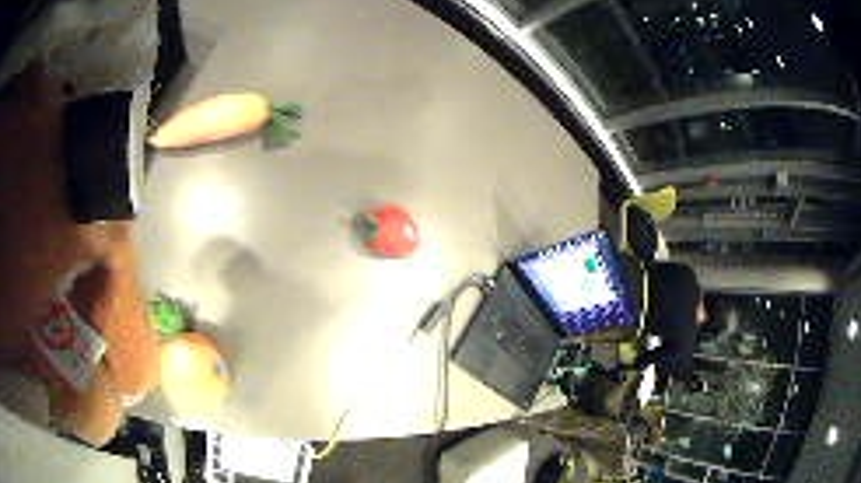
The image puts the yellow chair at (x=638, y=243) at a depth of 159.9 centimeters.
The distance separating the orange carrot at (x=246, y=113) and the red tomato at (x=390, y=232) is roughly 26.1 centimeters.
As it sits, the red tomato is 7.0 centimeters tall.
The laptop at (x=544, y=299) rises 20.2 centimeters from the table.
